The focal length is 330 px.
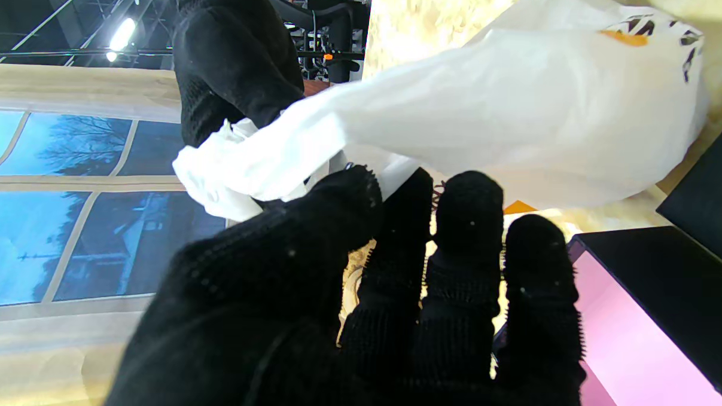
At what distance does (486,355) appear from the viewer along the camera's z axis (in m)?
0.100

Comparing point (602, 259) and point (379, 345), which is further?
point (602, 259)

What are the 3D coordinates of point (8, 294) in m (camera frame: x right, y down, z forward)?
(-0.486, 0.126, 0.427)

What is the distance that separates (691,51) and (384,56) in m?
0.572

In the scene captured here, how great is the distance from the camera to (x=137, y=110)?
842 mm

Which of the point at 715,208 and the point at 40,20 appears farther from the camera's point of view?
the point at 40,20

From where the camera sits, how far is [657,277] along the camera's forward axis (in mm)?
159

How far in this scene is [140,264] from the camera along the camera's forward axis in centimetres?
50.3

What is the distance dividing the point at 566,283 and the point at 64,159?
2.939 feet

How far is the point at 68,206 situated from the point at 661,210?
30.87 inches

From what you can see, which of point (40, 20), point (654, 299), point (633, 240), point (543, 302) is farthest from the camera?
point (40, 20)

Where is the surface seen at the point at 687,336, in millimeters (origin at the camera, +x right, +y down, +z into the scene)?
(136, 56, 135)

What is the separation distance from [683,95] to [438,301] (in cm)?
15.8

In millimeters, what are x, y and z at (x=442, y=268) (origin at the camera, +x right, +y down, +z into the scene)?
(28, 22, 111)

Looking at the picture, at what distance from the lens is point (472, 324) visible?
10.2cm

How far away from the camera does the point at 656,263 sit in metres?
0.168

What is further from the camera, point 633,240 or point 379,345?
point 633,240

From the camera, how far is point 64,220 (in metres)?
0.537

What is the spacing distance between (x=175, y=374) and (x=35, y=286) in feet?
1.959

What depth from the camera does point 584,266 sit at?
0.202 m

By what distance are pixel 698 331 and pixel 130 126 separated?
0.999m

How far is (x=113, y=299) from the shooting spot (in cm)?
45.5

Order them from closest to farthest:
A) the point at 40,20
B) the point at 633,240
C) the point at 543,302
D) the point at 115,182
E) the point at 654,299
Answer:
the point at 543,302 → the point at 654,299 → the point at 633,240 → the point at 115,182 → the point at 40,20
